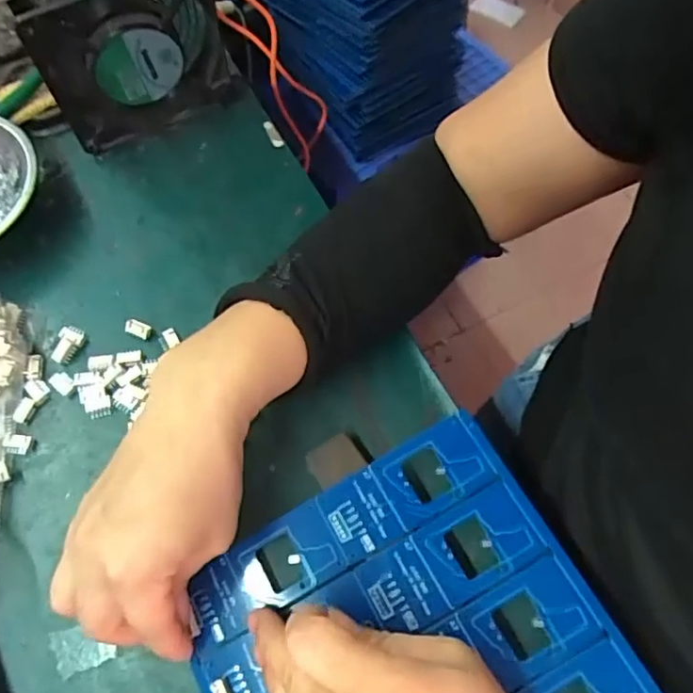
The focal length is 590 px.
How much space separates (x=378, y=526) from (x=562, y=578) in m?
0.09

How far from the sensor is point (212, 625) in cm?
30.5

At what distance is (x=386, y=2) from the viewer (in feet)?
2.02

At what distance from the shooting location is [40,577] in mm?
318

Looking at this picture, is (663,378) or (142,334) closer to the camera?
(663,378)

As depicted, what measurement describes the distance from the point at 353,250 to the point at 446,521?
16.6cm

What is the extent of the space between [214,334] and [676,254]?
0.20 m

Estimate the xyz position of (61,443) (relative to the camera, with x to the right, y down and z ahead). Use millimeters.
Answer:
(-171, 58, 344)

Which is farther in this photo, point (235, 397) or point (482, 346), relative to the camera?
point (482, 346)

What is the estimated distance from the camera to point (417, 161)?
38.5 centimetres

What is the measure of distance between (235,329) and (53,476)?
149 mm

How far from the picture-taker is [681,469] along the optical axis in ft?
0.78

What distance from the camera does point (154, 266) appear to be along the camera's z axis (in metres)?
0.39

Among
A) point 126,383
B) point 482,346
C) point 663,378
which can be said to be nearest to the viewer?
point 663,378

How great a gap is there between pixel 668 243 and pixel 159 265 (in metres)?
0.30

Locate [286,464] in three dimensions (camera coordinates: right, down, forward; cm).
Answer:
(-3.5, 6.8, 34.0)

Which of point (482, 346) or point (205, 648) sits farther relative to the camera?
point (482, 346)

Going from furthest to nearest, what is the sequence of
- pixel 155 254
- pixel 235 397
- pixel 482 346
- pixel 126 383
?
pixel 482 346 > pixel 155 254 > pixel 126 383 > pixel 235 397

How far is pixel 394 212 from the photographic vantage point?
0.38 meters

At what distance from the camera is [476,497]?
0.31 m

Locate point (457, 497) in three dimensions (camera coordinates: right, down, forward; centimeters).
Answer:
(5.6, 7.8, 31.3)

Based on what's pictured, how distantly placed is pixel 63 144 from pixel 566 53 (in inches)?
13.76

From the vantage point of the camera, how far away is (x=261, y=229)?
1.341ft
